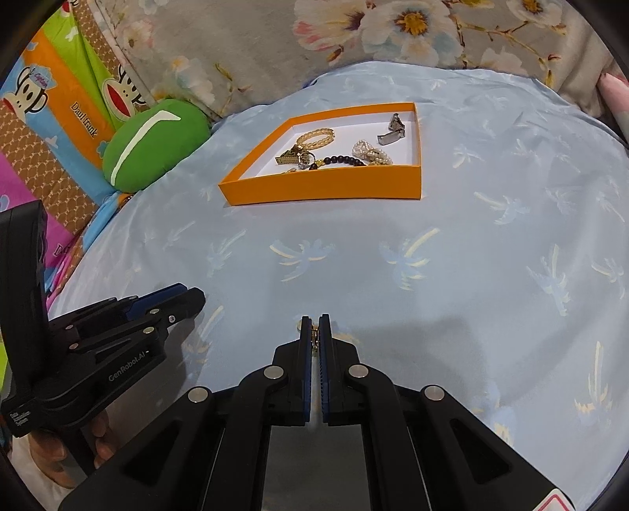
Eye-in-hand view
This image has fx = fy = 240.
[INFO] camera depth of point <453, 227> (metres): 0.155
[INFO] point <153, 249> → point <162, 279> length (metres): 0.083
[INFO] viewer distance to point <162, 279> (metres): 0.218
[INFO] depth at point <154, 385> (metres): 0.139
